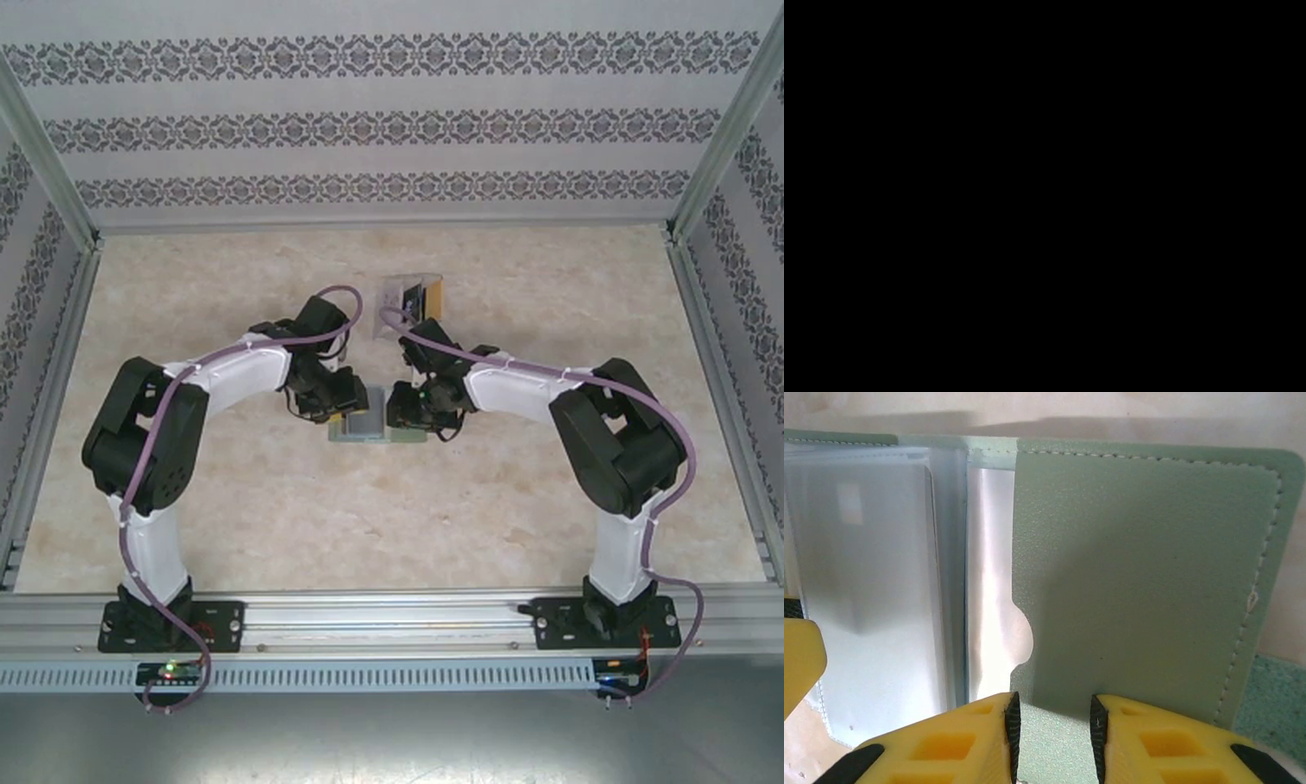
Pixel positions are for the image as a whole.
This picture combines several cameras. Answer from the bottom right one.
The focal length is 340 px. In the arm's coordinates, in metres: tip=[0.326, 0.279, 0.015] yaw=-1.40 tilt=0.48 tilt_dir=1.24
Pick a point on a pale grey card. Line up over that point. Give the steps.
Pale grey card: at (861, 551)
Where the gripper would land: (1058, 708)
Error right in the image ≈ -0.056 m
Error up in the image ≈ 0.042 m
Image right, in the arm's axes = (cos(yaw), sin(yaw)) = (cos(-1.40), sin(-1.40)) = (0.170, -0.985)
Image up, in the arm's axes = (-sin(yaw), cos(yaw)) = (0.985, 0.170)
Move = error right × image right + error up × image up = -0.056 × (0.170, -0.985) + 0.042 × (0.985, 0.170) = (0.032, 0.062) m
New position = tip + move = (0.326, 0.279) + (0.032, 0.062) = (0.358, 0.341) m
Length of the move = √(0.032² + 0.062²) = 0.070 m
Lined up already (within 0.02 m)? 0.070 ≥ 0.02, so no
